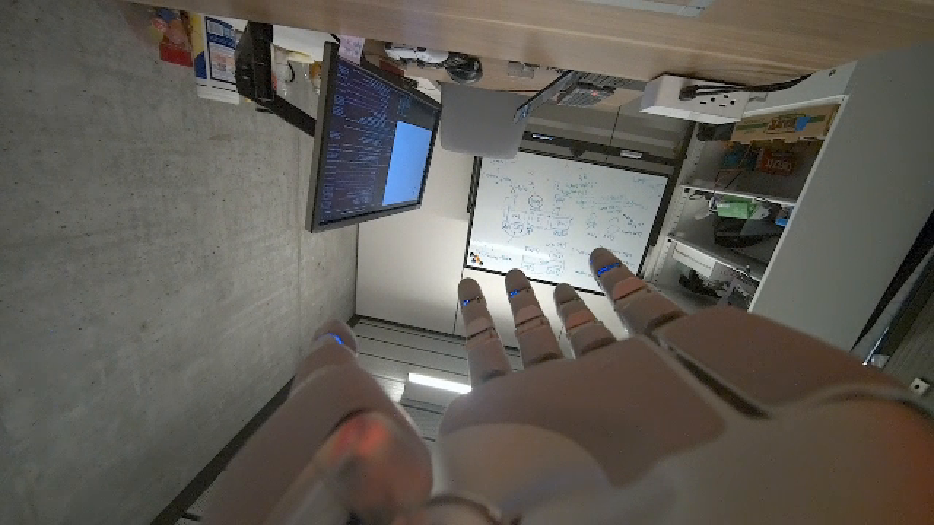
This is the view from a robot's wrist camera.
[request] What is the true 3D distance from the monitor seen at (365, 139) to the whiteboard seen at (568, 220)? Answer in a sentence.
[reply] Going straight from the monitor to the whiteboard covers 1.58 meters.
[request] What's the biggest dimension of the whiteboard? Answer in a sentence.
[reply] From one end to the other, the whiteboard is roughly 1.14 meters.
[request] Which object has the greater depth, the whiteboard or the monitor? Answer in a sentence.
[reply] Ranking the whiteboard and the monitor by depth, the farther comes out as the whiteboard.
